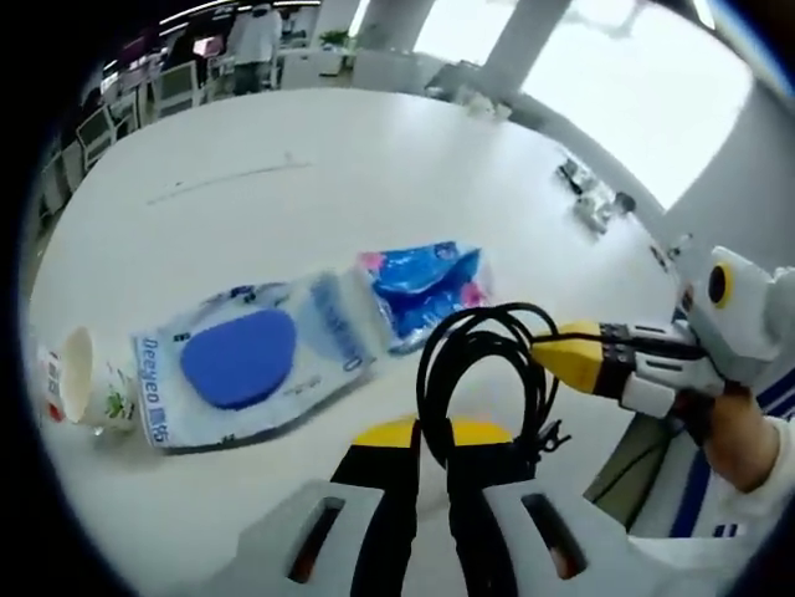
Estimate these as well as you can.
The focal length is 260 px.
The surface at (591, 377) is 127 mm above the tabletop.
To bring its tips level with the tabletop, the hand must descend 86 mm.
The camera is 212 mm above the tabletop.
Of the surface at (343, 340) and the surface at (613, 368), the surface at (343, 340) is lower.
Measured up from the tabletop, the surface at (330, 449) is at 0 mm.
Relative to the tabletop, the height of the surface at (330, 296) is 20 mm.
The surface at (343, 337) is 20 mm above the tabletop.
